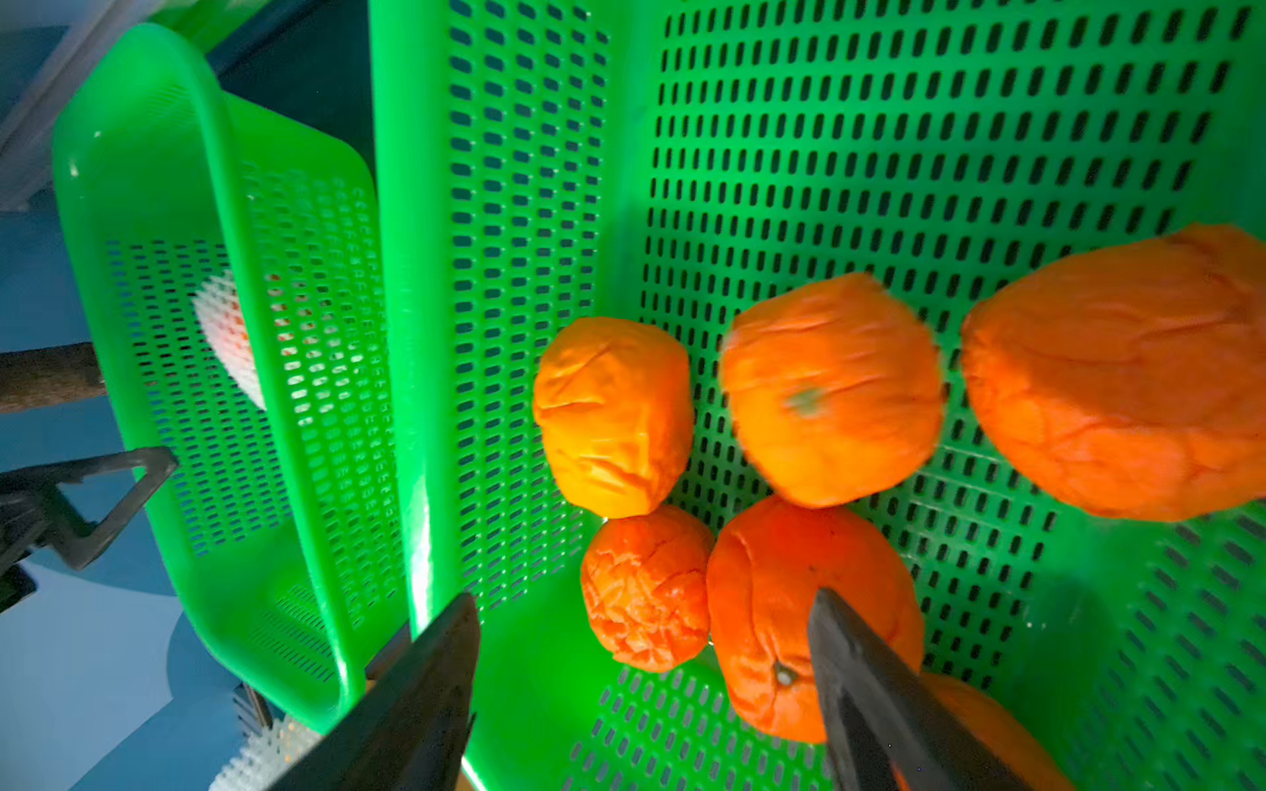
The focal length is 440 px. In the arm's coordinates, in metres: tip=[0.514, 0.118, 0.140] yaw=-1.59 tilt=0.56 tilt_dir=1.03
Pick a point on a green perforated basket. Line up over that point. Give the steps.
Green perforated basket: pixel (657, 160)
Where the gripper would land: (764, 447)
Offset right in the picture ≈ -0.053 m
Offset up in the picture ≈ 0.115 m
Picture right, in the arm's axes = (cos(yaw), sin(yaw)) = (cos(-1.59), sin(-1.59)) = (-0.019, -1.000)
Picture up, in the arm's axes = (-sin(yaw), cos(yaw)) = (1.000, -0.019)
Move = offset right × picture right + offset up × picture up = -0.053 × (-0.019, -1.000) + 0.115 × (1.000, -0.019) = (0.116, 0.051) m
Goal = tip + move = (0.514, 0.118) + (0.116, 0.051) = (0.630, 0.169) m
Distance to move = √(0.116² + 0.051²) = 0.127 m
Lined up before moving (within 0.02 m)? 0.127 ≥ 0.02, so no
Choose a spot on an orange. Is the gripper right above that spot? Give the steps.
Orange: pixel (1114, 352)
Where the gripper would land: (764, 447)
Offset right in the picture ≈ 0.087 m
Offset up in the picture ≈ 0.053 m
Picture right, in the arm's axes = (cos(yaw), sin(yaw)) = (cos(-1.59), sin(-1.59)) = (-0.019, -1.000)
Picture up, in the arm's axes = (-sin(yaw), cos(yaw)) = (1.000, -0.019)
Move = offset right × picture right + offset up × picture up = 0.087 × (-0.019, -1.000) + 0.053 × (1.000, -0.019) = (0.051, -0.088) m
Goal = tip + move = (0.514, 0.118) + (0.051, -0.088) = (0.565, 0.030) m
Distance to move = √(0.051² + (-0.088)²) = 0.102 m
Lined up (within 0.02 m)? 0.102 ≥ 0.02, so no
